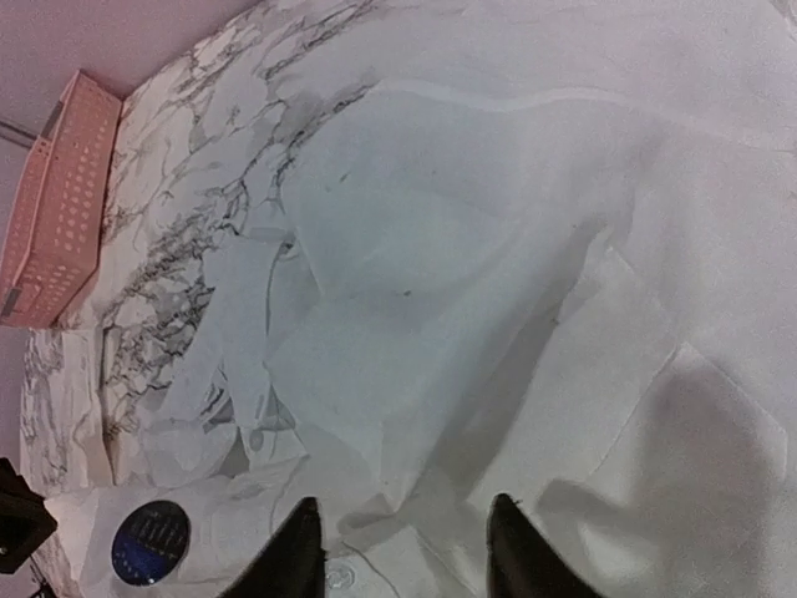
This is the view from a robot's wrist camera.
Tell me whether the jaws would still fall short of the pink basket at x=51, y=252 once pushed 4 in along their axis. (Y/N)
Y.
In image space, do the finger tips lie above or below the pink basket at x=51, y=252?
Below.
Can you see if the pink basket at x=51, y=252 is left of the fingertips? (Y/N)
Y.
